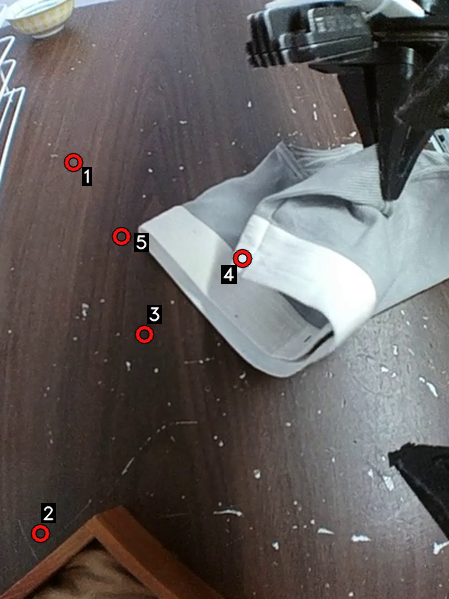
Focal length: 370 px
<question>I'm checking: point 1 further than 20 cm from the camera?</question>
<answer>Yes.</answer>
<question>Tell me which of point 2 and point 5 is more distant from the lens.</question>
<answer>Point 5 is the more distant one.</answer>
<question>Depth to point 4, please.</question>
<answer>Around 20.6 cm.</answer>
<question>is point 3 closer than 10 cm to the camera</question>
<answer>No.</answer>
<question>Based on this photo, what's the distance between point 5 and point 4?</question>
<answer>Estimated: 10.3 cm.</answer>
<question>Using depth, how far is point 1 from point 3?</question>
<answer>Around 17.9 cm, point to point.</answer>
